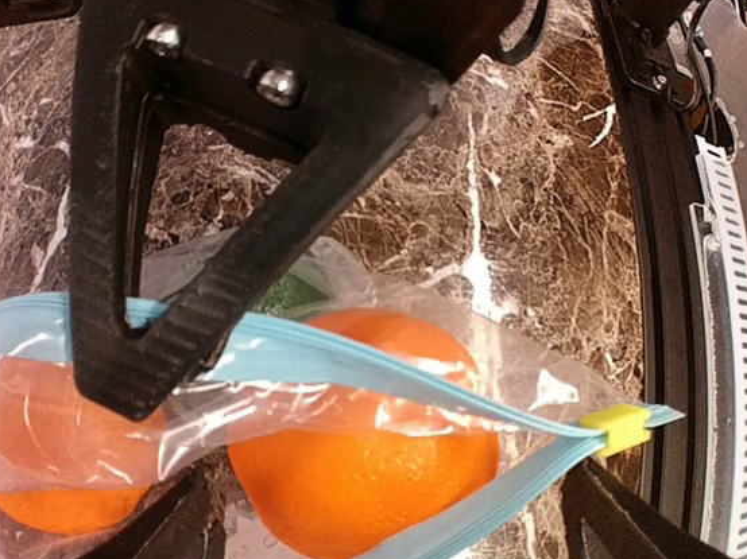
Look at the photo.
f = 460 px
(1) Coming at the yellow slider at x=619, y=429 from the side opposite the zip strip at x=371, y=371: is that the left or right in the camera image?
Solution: right
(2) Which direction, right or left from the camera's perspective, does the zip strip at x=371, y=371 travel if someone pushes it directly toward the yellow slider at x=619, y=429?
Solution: right
